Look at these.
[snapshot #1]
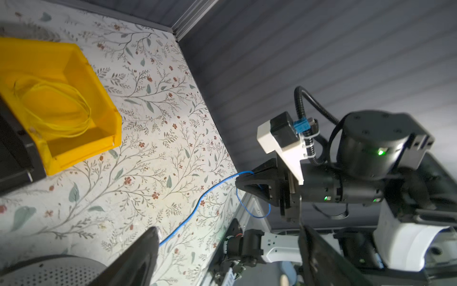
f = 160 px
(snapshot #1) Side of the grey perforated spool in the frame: left.
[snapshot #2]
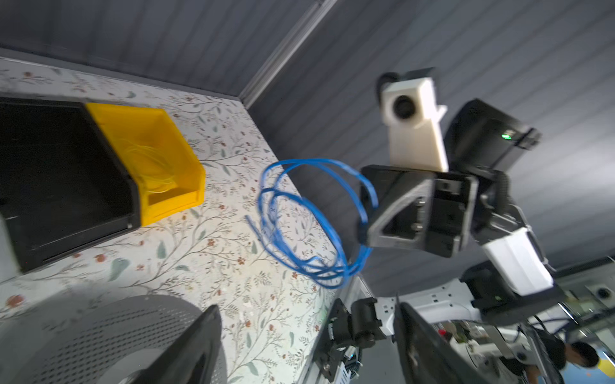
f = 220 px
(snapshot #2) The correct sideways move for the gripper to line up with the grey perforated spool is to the left.
